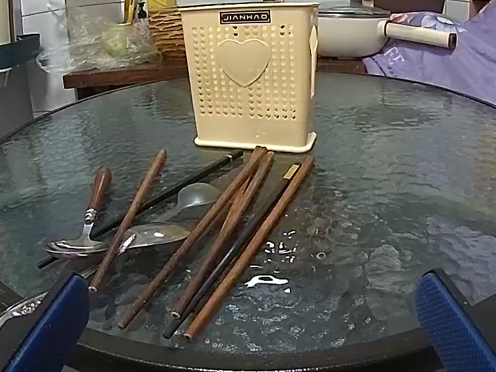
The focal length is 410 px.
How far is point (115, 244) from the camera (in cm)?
25.6
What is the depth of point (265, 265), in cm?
25.8
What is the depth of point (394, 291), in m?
0.23
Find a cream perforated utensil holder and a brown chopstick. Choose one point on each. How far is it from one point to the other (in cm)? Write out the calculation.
Cream perforated utensil holder: at (252, 55), depth ≈ 40.6 cm
Brown chopstick: at (160, 156), depth ≈ 42.4 cm
Difference in the image plane ≈ 14.1 cm
Depth difference = 42.4 - 40.6 = 1.8 cm
Straight-line distance = √(difference in the image plane² + depth difference²) = √(14.1² + 1.8²) = 14.2 cm
